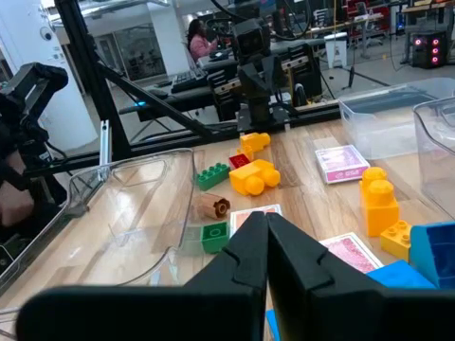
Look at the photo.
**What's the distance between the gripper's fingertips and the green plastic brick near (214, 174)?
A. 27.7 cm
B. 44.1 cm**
B

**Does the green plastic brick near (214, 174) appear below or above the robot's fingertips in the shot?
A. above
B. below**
A

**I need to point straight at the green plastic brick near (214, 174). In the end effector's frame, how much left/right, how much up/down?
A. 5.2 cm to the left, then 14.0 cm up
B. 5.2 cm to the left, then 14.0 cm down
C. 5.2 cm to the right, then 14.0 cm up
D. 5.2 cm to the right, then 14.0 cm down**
B

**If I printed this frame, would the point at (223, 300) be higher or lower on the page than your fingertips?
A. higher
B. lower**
B

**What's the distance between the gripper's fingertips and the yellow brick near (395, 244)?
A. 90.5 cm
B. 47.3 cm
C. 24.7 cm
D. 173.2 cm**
C

